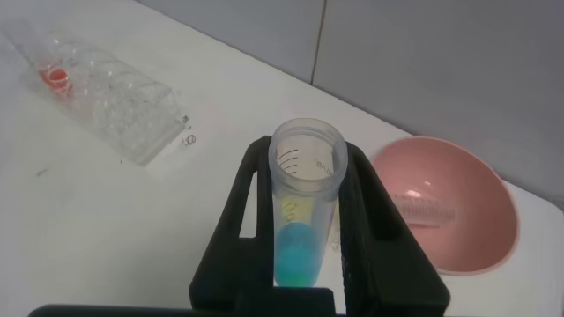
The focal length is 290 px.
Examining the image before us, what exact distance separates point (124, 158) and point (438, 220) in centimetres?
40.1

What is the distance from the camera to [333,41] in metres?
0.385

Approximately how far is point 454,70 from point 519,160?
148 mm

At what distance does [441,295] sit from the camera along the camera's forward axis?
64 millimetres

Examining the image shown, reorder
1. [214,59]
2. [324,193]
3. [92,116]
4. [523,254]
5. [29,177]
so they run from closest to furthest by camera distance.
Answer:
[324,193]
[523,254]
[29,177]
[92,116]
[214,59]

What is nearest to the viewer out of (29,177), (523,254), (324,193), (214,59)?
(324,193)

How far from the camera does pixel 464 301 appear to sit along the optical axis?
302mm

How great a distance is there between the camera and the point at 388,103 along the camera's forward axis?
407 millimetres

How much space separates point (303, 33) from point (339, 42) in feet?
0.183

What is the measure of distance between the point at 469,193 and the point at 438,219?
45mm

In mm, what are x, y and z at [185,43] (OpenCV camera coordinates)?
(-170, -212, 511)

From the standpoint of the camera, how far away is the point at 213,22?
0.491 metres

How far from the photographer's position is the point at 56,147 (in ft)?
1.267

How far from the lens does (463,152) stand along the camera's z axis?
31.6 centimetres

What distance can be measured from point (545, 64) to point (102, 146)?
1.689 feet

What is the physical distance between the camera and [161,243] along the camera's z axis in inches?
12.69

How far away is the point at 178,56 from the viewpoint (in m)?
0.492

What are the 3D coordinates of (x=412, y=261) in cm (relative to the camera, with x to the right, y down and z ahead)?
(3.4, 2.5, 7.2)

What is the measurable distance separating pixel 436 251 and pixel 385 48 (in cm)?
24.5

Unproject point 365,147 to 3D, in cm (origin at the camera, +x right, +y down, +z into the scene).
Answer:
(12.0, -2.0, 40.2)

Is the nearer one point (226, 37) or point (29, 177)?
point (29, 177)

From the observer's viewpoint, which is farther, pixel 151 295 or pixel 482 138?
pixel 482 138
